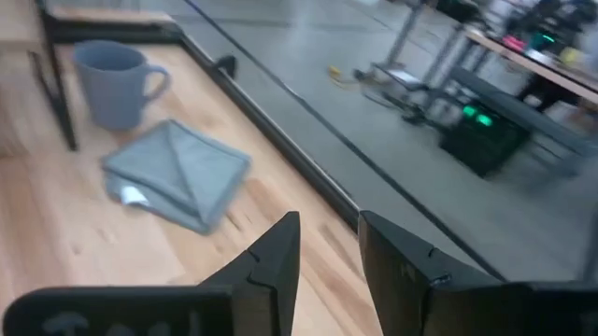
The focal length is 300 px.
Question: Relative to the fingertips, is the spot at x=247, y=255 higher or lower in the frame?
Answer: lower

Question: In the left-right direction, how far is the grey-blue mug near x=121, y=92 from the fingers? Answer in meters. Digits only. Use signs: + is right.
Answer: -0.252

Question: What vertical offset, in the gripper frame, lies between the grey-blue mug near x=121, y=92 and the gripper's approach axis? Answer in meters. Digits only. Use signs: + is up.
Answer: 0.009

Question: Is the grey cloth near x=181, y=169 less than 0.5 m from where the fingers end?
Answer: yes

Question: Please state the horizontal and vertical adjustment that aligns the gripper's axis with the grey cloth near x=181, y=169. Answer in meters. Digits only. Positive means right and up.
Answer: [-0.170, -0.087]

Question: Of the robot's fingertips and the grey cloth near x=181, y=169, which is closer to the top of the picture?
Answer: the grey cloth near x=181, y=169

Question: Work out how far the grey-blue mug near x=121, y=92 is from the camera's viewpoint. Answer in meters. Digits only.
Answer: 0.406

